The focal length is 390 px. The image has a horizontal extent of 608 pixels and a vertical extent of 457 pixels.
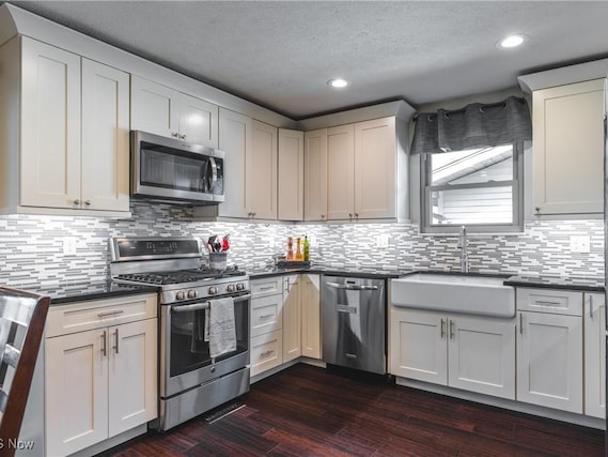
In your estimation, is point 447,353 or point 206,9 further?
point 447,353

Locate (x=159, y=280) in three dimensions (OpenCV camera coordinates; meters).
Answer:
(-0.93, 0.34, 2.56)

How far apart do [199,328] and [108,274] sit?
29.5 inches

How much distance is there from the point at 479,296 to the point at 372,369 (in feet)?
3.57

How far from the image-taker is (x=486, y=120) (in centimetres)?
325

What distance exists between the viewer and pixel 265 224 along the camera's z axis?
4.02 meters

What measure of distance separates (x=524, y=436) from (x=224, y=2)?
3.08 meters

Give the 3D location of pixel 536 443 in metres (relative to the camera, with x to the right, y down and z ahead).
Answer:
(1.40, 1.29, 2.30)

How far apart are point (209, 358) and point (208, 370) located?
9 cm

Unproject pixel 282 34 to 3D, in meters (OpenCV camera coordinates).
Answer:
(-0.13, -1.19, 2.40)

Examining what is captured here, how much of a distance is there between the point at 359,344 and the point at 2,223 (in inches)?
104

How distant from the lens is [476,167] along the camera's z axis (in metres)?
3.47

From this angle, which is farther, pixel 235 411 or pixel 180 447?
pixel 235 411

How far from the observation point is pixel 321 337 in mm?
3563

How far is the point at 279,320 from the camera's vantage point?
3460mm

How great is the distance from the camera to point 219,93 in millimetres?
3225

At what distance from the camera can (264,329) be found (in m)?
3.31

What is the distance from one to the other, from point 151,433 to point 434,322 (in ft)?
6.90

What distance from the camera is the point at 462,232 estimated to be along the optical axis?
3331 mm

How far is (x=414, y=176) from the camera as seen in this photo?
3.71m

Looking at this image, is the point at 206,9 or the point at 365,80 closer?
the point at 206,9
